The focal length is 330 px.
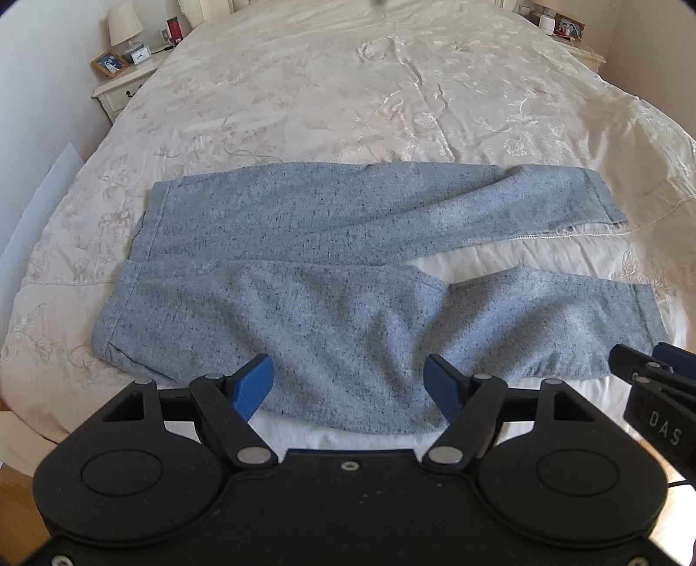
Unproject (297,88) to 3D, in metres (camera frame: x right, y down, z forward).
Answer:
(-0.129, -0.459, 0.642)

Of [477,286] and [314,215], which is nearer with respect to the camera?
[477,286]

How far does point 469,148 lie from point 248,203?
387mm

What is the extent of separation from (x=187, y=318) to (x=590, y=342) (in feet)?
1.676

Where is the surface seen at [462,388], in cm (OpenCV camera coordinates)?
(3.7, 3.4, 10.2)

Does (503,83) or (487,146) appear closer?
(487,146)

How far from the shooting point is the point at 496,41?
0.855m

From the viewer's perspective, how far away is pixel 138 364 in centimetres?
33.0

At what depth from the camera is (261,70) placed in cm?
73.2

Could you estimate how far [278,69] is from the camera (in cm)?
72.4

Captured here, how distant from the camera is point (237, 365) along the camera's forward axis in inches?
12.80

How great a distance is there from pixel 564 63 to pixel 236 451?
1337 mm

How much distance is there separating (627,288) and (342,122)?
571 mm

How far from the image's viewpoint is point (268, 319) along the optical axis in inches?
13.82

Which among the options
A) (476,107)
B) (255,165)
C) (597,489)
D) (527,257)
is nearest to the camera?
(597,489)

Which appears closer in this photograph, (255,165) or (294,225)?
(294,225)

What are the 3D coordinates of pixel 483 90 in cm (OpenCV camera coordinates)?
(31.5, -47.4, 63.6)

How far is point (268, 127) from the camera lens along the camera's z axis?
21.91 inches

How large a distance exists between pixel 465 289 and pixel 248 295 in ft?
0.836

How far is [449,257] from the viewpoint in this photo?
40.8 centimetres

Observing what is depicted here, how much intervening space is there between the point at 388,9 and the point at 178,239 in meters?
1.301

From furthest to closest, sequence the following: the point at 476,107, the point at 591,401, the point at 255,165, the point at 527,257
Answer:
1. the point at 476,107
2. the point at 255,165
3. the point at 527,257
4. the point at 591,401

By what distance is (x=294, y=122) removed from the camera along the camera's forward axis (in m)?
0.560
